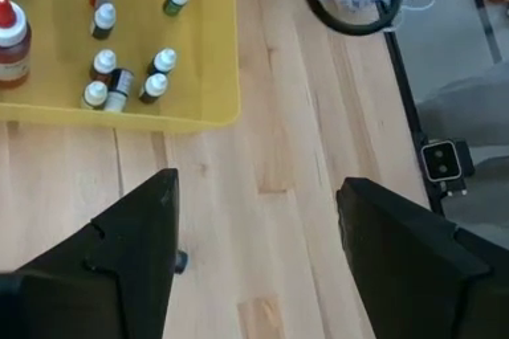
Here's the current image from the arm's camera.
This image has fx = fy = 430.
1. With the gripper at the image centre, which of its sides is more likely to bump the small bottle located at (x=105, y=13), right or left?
left
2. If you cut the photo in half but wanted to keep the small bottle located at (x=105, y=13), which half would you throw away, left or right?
right
